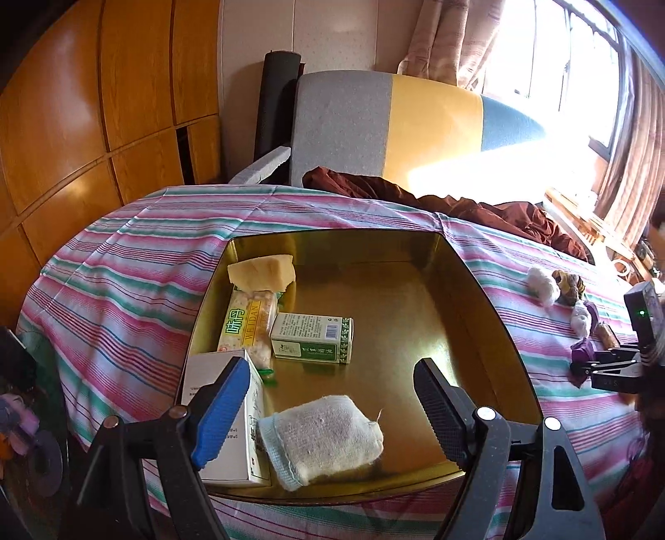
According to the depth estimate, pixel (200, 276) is 321 millimeters from the camera.
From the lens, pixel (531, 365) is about 221 millimeters away.
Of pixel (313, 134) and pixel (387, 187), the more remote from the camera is pixel (313, 134).
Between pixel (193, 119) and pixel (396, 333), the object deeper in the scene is pixel (193, 119).
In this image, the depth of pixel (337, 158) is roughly 909 millimeters.
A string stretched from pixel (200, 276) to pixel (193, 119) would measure 1053 millimeters.
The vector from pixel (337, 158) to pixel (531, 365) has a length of 942 millimeters.
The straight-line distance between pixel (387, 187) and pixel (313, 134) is 526 millimeters.
